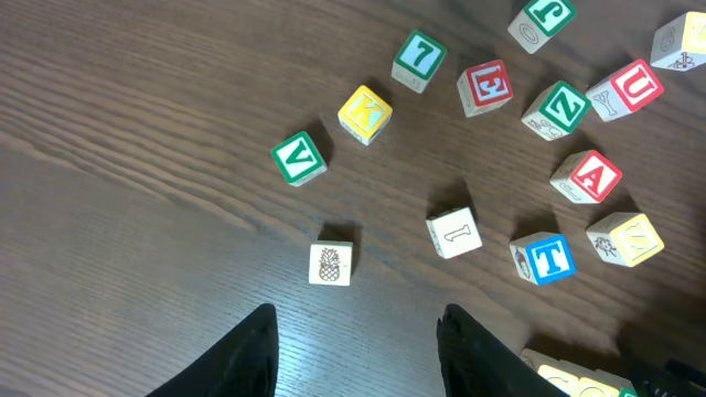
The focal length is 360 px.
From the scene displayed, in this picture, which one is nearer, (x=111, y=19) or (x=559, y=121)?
(x=559, y=121)

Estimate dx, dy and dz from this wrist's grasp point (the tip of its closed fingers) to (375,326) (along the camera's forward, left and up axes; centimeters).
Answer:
(19.6, -1.8, -7.0)

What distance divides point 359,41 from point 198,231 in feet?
0.679

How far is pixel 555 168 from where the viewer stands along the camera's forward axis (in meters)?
0.291

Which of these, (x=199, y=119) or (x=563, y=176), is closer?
(x=563, y=176)

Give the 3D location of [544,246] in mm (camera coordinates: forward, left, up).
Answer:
(260, -138, -34)

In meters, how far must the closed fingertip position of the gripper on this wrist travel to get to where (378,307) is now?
0.205

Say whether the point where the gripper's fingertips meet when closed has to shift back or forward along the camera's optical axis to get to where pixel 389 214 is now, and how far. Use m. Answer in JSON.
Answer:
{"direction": "forward", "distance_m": 0.198}

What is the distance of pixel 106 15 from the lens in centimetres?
30.5

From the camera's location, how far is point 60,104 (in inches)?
11.94

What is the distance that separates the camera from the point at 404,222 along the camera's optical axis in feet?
0.960

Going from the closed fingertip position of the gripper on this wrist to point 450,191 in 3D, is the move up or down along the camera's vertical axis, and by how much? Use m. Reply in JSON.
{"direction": "up", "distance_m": 0.040}

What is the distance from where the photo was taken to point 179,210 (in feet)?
0.977

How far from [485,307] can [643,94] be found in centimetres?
19.8

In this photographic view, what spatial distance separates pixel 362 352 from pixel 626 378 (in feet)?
0.694

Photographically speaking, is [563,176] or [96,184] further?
[96,184]

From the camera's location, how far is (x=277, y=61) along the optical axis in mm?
299

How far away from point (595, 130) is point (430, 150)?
135 mm

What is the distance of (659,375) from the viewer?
24.1 centimetres

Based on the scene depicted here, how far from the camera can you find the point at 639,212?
288 mm

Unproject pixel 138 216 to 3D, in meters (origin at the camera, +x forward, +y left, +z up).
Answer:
(0.298, 0.181, -0.015)

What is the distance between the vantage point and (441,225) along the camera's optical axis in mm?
262

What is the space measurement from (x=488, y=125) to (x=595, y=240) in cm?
12.4

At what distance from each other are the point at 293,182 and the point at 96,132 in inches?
7.20

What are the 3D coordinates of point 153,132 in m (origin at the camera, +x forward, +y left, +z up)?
(0.300, 0.169, 0.056)
